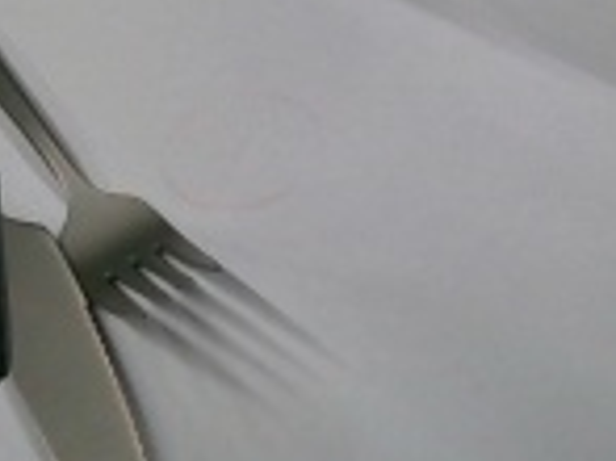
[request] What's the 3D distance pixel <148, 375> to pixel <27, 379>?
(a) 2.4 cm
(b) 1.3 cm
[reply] a
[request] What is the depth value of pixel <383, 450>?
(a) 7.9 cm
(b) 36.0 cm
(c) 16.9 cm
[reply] c
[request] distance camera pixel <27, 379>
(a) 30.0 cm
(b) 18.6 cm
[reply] b
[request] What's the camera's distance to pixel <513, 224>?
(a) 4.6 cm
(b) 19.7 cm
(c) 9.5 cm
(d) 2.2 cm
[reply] b
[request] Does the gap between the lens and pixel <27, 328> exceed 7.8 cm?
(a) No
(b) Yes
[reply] b
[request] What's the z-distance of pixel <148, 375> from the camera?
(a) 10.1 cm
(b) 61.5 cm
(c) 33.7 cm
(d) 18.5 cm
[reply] d
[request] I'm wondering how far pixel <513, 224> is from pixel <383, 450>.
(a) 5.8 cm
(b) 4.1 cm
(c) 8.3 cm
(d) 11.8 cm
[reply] a
